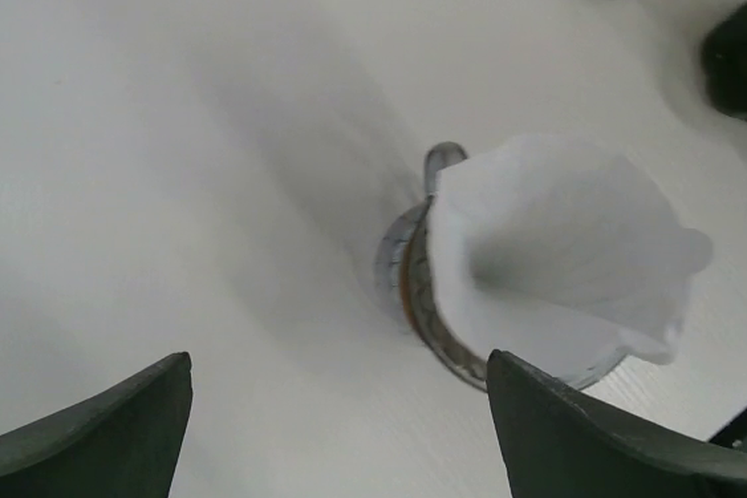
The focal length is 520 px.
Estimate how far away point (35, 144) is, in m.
0.38
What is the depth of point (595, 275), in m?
0.24
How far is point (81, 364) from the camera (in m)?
0.38
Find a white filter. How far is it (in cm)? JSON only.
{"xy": [565, 260], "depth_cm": 25.0}
